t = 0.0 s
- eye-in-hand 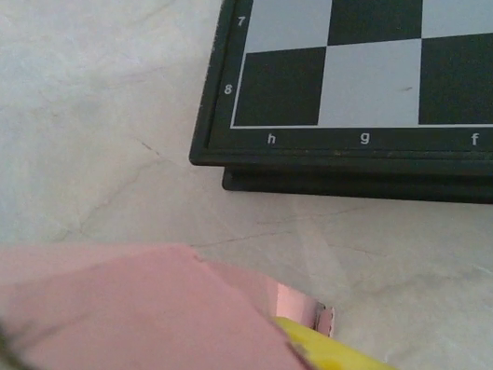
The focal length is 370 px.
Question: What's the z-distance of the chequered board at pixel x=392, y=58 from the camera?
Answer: 15.5 centimetres

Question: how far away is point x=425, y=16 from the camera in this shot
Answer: 15.5 centimetres

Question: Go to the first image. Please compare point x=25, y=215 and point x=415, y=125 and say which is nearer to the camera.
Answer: point x=415, y=125

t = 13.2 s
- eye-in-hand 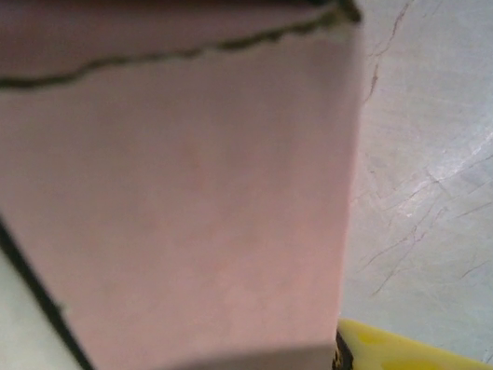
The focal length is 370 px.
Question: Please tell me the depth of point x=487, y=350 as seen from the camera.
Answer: 22.2 centimetres

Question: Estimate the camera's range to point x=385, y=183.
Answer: 17.4 centimetres

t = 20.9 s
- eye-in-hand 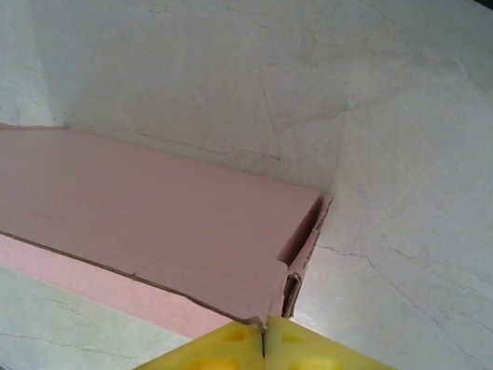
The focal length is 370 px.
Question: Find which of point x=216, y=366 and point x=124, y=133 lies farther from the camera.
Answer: point x=124, y=133

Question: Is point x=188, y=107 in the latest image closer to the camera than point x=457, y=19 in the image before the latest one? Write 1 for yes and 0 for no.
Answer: 0

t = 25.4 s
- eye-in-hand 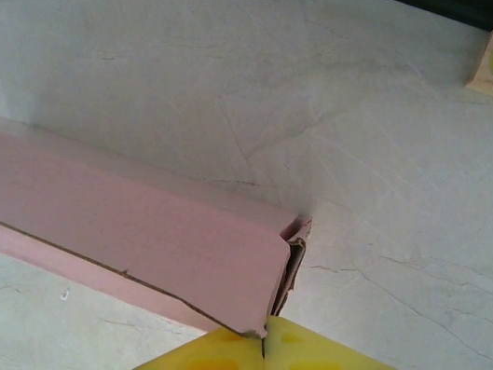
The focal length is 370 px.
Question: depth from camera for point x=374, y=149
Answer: 21.3 centimetres

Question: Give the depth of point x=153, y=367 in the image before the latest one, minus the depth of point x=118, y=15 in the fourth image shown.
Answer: -17.5 centimetres

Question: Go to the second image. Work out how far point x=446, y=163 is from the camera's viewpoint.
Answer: 15.9 centimetres

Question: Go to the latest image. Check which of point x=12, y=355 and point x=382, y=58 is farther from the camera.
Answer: point x=12, y=355

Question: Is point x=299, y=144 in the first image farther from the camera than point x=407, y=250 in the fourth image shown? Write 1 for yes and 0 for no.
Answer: 0

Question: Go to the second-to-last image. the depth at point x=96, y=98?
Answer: 26.5 centimetres

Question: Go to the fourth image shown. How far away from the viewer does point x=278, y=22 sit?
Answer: 22.1 centimetres

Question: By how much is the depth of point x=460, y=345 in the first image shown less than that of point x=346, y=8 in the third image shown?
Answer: 6.4 centimetres

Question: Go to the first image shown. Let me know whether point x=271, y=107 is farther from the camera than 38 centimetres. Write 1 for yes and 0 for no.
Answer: 0

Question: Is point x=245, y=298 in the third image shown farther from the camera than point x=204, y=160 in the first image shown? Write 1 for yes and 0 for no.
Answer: 0

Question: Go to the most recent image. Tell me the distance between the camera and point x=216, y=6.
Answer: 22.8 centimetres

